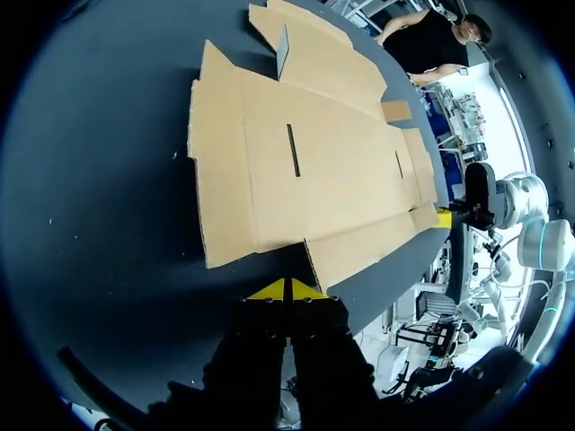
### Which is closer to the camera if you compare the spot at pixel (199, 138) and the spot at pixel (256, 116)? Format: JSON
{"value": "spot at pixel (199, 138)"}

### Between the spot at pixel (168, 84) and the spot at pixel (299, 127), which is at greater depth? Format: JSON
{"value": "spot at pixel (299, 127)"}

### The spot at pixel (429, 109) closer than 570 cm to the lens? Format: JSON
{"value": true}

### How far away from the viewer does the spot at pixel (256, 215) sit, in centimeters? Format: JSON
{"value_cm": 11.2}

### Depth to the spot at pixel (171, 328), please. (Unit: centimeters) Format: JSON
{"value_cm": 7.8}

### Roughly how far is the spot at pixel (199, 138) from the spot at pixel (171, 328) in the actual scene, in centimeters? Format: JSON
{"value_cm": 10.3}

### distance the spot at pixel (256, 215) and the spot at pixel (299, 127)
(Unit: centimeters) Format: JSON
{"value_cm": 8.1}

